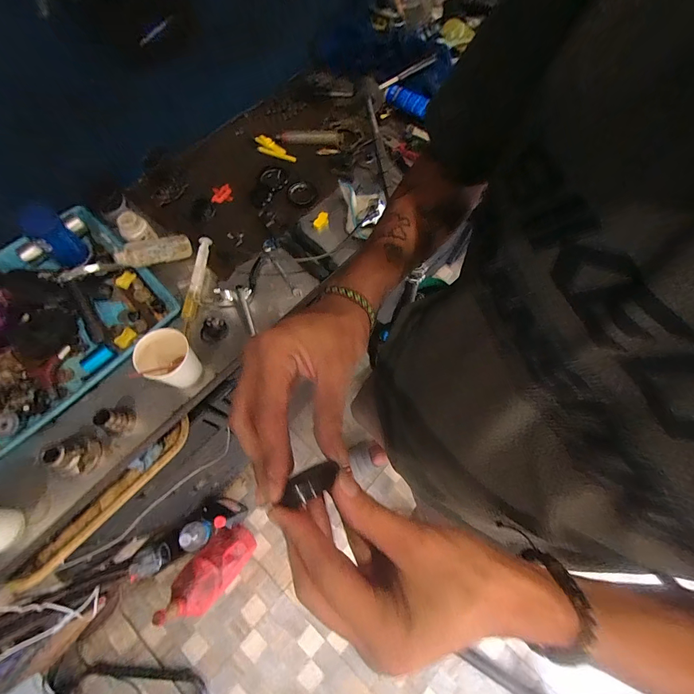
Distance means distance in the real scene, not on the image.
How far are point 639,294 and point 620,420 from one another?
6.7 centimetres

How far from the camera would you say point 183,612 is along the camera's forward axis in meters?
0.906

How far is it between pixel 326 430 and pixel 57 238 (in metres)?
0.593

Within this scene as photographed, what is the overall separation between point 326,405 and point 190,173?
2.081ft

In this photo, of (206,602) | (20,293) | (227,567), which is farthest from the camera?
(227,567)

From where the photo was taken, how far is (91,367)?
0.512 metres

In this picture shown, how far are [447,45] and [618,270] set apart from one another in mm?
949

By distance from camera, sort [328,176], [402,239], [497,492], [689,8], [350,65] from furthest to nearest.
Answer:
[350,65], [328,176], [402,239], [497,492], [689,8]

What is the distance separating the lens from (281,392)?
0.213 m

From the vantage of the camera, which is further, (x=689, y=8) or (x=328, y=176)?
(x=328, y=176)

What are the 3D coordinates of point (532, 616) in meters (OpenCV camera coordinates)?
(0.108, 0.156, 0.197)

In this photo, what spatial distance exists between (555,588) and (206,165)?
2.621 feet

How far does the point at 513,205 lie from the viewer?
0.205 m

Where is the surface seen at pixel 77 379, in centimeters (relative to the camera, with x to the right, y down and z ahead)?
(-41.5, 5.0, 52.2)

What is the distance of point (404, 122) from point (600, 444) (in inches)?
31.18

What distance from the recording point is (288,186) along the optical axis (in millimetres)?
669

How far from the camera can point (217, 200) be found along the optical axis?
65.7 centimetres

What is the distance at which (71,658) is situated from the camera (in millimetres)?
1087

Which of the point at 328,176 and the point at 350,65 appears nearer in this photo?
the point at 328,176

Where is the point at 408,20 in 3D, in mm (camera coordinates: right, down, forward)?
(149, -793, 826)

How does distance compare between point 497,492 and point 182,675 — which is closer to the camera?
point 497,492

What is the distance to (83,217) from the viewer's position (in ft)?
1.954

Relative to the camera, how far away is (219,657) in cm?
112.2
